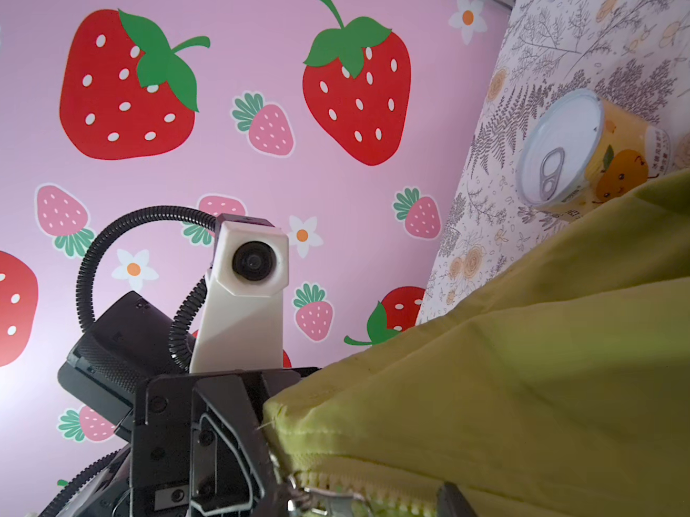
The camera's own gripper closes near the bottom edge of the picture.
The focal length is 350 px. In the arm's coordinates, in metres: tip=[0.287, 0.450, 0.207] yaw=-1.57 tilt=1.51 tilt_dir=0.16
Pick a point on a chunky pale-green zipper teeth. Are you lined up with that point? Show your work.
Chunky pale-green zipper teeth: pixel (397, 503)
Going straight down, the gripper lands at: (391, 512)
Error right in the picture ≈ 0.000 m
Error up in the picture ≈ 0.002 m
Picture right, in the arm's axes = (cos(yaw), sin(yaw)) = (cos(-1.57), sin(-1.57)) = (0.001, -1.000)
Picture up, in the arm's axes = (-sin(yaw), cos(yaw)) = (1.000, 0.001)
Move = error right · picture right + error up · picture up = 0.000 · (0.001, -1.000) + 0.002 · (1.000, 0.001) = (0.002, 0.000) m
Goal = tip + move = (0.287, 0.450) + (0.002, 0.000) = (0.289, 0.450) m
Distance to move = √(0.002² + 0.000²) = 0.002 m
Lined up (within 0.02 m)? 0.002 < 0.02, so yes
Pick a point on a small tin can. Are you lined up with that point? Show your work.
Small tin can: pixel (594, 150)
Going straight down, the gripper lands at: (391, 512)
Error right in the picture ≈ 0.088 m
Error up in the picture ≈ 0.179 m
Picture right, in the arm's axes = (cos(yaw), sin(yaw)) = (cos(-1.57), sin(-1.57)) = (0.001, -1.000)
Picture up, in the arm's axes = (-sin(yaw), cos(yaw)) = (1.000, 0.001)
Move = error right · picture right + error up · picture up = 0.088 · (0.001, -1.000) + 0.179 · (1.000, 0.001) = (0.179, -0.088) m
Goal = tip + move = (0.287, 0.450) + (0.179, -0.088) = (0.466, 0.362) m
Distance to move = √(0.179² + (-0.088)²) = 0.199 m
Lined up (within 0.02 m)? 0.199 ≥ 0.02, so no
